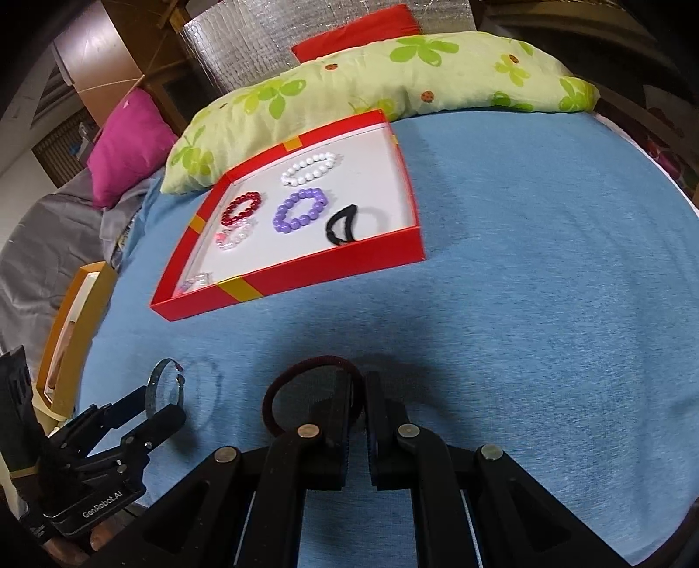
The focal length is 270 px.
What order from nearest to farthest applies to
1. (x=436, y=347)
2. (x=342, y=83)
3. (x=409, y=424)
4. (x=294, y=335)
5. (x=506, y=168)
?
(x=409, y=424) → (x=436, y=347) → (x=294, y=335) → (x=506, y=168) → (x=342, y=83)

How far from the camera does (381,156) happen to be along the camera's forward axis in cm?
25.7

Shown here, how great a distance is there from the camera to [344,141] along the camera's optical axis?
0.309 m

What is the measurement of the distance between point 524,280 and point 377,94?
0.314m

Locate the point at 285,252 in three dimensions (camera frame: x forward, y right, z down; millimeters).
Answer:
(219, -58, -47)

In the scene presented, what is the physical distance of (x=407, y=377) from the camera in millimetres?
135

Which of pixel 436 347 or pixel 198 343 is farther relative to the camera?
pixel 198 343

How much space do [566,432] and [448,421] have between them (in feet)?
0.211

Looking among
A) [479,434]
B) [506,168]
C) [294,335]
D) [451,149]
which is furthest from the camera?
[451,149]

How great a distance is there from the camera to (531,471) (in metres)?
0.089

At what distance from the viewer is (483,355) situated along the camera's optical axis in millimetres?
127

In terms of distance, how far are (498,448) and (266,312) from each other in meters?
0.174

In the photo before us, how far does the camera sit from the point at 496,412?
0.110m

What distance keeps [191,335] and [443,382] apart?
21.5 centimetres

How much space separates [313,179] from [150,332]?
26.0cm

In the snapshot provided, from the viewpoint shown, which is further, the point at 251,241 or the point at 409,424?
the point at 251,241

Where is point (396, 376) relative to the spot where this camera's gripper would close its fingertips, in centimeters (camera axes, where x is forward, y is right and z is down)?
(0.8, 2.1, 0.0)

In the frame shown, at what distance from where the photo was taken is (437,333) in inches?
5.61

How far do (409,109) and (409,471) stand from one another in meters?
0.407

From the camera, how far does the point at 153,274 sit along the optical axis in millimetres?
331

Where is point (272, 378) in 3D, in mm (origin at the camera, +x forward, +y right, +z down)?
(162, -52, 45)

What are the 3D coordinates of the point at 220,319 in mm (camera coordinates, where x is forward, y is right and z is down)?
(209, -114, 10)

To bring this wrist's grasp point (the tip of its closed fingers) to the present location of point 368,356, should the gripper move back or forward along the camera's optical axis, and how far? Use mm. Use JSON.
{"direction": "forward", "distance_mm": 19}

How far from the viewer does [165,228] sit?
1.432 feet

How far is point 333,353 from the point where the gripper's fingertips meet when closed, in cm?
3.2

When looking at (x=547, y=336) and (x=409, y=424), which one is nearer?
(x=409, y=424)

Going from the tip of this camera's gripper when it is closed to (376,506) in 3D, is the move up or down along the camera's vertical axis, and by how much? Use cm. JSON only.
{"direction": "down", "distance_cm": 6.2}
